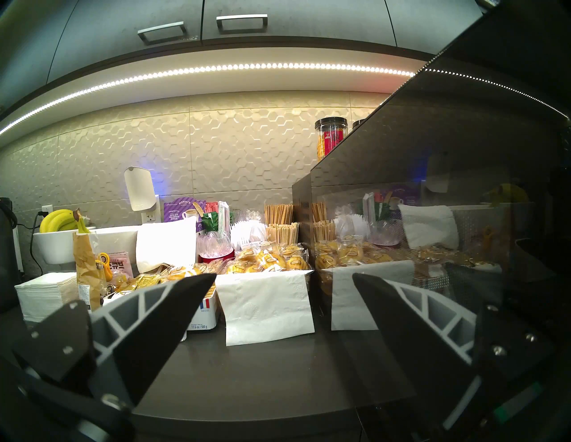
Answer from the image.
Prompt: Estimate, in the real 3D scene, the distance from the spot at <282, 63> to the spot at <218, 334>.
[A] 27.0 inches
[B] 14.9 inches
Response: A

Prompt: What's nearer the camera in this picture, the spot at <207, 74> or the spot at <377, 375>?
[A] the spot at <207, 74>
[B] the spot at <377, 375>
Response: B

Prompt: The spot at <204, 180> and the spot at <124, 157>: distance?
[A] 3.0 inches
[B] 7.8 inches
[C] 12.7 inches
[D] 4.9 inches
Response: C

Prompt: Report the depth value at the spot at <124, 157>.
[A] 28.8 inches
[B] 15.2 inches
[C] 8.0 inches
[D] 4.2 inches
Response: A

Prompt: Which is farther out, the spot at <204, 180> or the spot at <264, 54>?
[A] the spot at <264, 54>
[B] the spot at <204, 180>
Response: B

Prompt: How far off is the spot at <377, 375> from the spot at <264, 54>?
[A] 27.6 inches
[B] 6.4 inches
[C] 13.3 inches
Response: A

